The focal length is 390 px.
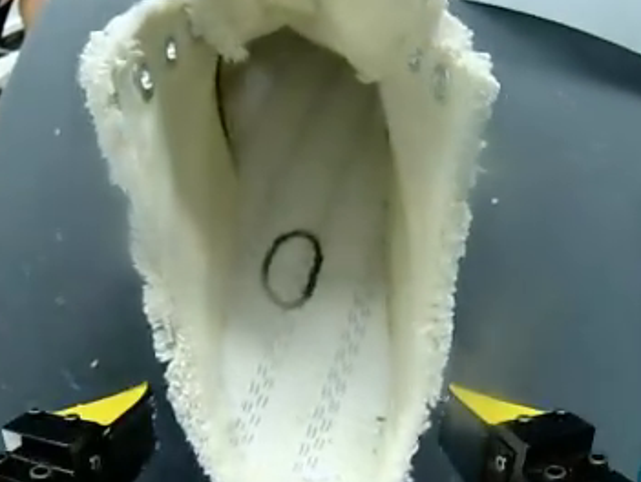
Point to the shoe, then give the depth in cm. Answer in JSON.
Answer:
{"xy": [304, 194], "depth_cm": 16.1}

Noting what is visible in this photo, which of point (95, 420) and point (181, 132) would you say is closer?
point (95, 420)

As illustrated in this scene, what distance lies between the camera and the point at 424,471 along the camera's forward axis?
0.133 meters

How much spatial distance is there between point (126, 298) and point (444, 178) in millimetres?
132

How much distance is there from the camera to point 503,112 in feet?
0.692

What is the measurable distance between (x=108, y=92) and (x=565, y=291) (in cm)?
20.6

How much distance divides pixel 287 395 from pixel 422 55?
11.7 cm

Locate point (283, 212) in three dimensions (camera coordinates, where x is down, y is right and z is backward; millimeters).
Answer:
(-12, -15, -157)

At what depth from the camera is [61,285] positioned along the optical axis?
0.146 meters

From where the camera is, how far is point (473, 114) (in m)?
0.077

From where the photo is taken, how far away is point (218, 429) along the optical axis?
95 mm

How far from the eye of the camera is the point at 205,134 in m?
0.134

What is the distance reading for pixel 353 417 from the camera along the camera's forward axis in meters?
0.127

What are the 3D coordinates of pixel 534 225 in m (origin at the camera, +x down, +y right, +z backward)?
(-0.009, 0.112, -0.182)

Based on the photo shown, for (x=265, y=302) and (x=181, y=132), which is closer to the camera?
(x=181, y=132)

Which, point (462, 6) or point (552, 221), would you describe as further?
point (462, 6)

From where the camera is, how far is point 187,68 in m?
0.108

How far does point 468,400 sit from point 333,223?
0.087m
